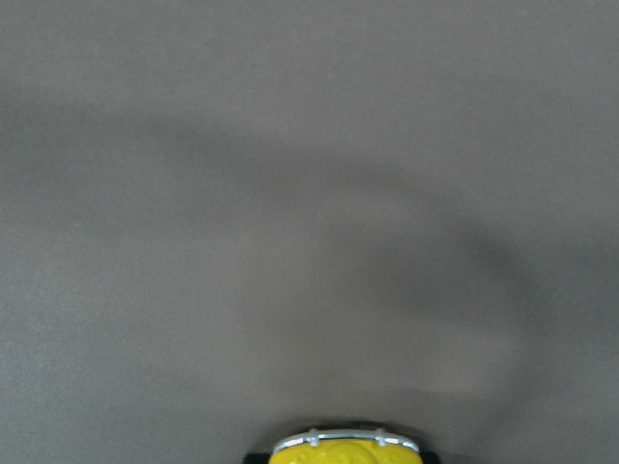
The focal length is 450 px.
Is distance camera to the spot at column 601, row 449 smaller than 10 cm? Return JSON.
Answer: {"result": false}
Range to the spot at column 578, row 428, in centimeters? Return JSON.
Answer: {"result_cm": 15.0}
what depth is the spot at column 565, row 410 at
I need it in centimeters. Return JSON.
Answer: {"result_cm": 14.6}
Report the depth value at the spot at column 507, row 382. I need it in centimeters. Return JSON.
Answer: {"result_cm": 14.0}
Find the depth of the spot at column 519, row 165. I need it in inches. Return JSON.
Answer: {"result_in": 4.3}
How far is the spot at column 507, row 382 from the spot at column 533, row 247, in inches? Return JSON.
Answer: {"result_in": 1.9}
